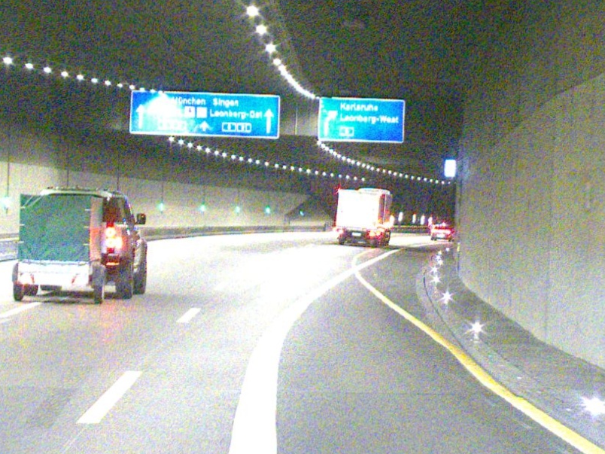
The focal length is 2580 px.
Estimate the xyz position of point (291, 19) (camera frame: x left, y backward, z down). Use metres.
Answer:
(0.20, -47.63, -3.80)

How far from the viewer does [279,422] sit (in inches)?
739

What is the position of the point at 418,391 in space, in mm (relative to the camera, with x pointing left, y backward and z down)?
(-993, -22069, 1402)

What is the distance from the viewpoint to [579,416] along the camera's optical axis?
1967 centimetres

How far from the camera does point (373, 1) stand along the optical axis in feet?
141

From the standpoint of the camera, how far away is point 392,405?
808 inches

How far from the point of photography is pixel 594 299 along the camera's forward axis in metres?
28.2

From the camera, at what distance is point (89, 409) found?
1958 centimetres

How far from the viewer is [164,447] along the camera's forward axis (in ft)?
55.3

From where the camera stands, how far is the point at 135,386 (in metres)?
22.0

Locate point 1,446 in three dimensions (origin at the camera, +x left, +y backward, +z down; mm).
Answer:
(1919, -16459, 1395)

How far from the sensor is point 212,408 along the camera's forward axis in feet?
65.1
